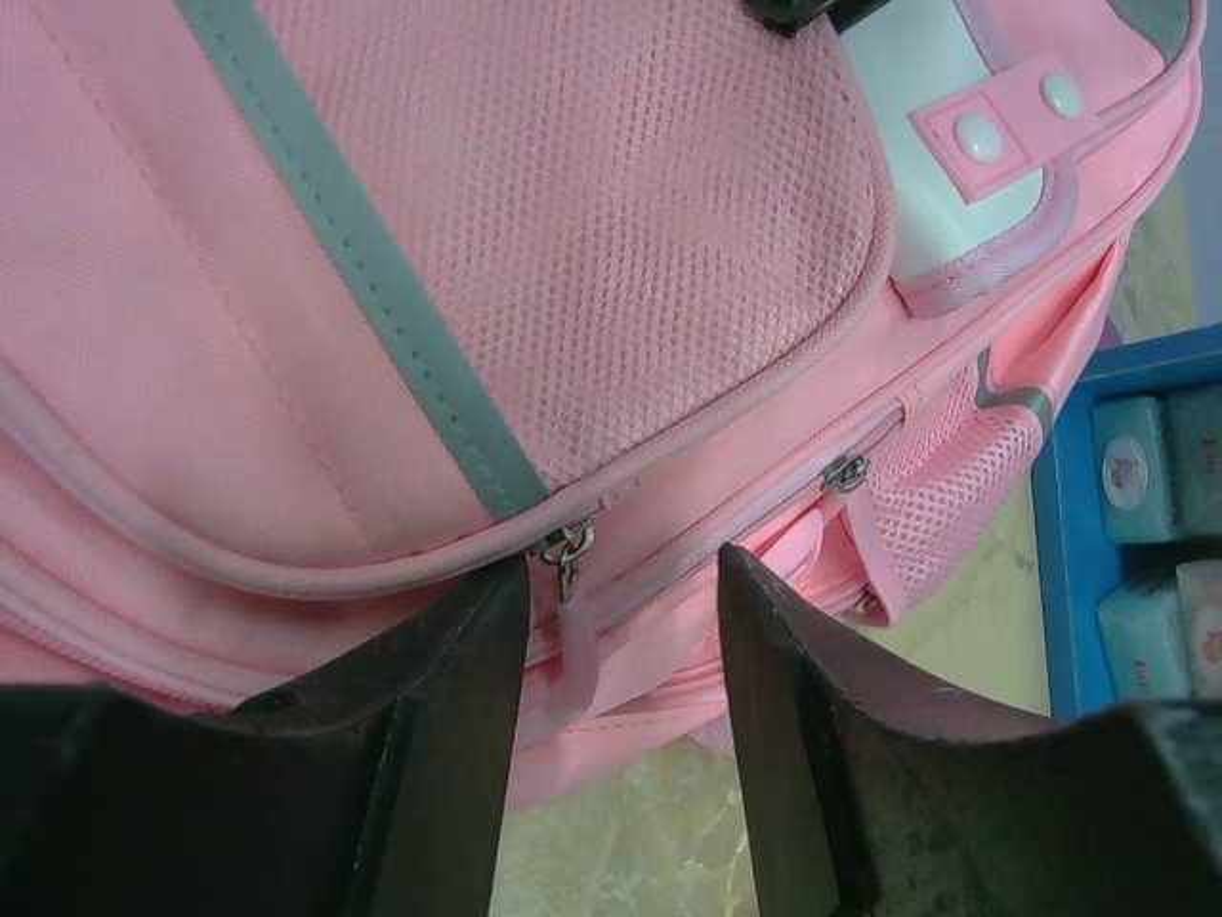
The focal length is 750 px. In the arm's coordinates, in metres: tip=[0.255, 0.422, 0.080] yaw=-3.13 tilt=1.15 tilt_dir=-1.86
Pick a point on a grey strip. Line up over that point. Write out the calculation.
Grey strip: pixel (485, 463)
Where the gripper would land: (619, 560)
Gap right in the image ≈ -0.036 m
Gap up in the image ≈ 0.013 m
Image right, in the arm's axes = (cos(yaw), sin(yaw)) = (cos(-3.13), sin(-3.13)) = (-1.000, -0.012)
Image up, in the arm's axes = (-sin(yaw), cos(yaw)) = (0.012, -1.000)
Move = gap right × image right + gap up × image up = -0.036 × (-1.000, -0.012) + 0.013 × (0.012, -1.000) = (0.036, -0.013) m
Goal = tip + move = (0.255, 0.422) + (0.036, -0.013) = (0.291, 0.409) m
Length of the move = √(0.036² + (-0.013)²) = 0.038 m
Lined up to begin with (within 0.02 m)? 0.038 ≥ 0.02, so no
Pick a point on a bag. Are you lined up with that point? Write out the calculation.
Bag: pixel (392, 295)
Where the gripper would land: (619, 560)
Gap right in the image ≈ -0.052 m
Gap up in the image ≈ 0.039 m
Image right, in the arm's axes = (cos(yaw), sin(yaw)) = (cos(-3.13), sin(-3.13)) = (-1.000, -0.012)
Image up, in the arm's axes = (-sin(yaw), cos(yaw)) = (0.012, -1.000)
Move = gap right × image right + gap up × image up = -0.052 × (-1.000, -0.012) + 0.039 × (0.012, -1.000) = (0.052, -0.038) m
Goal = tip + move = (0.255, 0.422) + (0.052, -0.038) = (0.307, 0.384) m
Length of the move = √(0.052² + (-0.038)²) = 0.064 m
Lined up (within 0.02 m)? 0.064 ≥ 0.02, so no
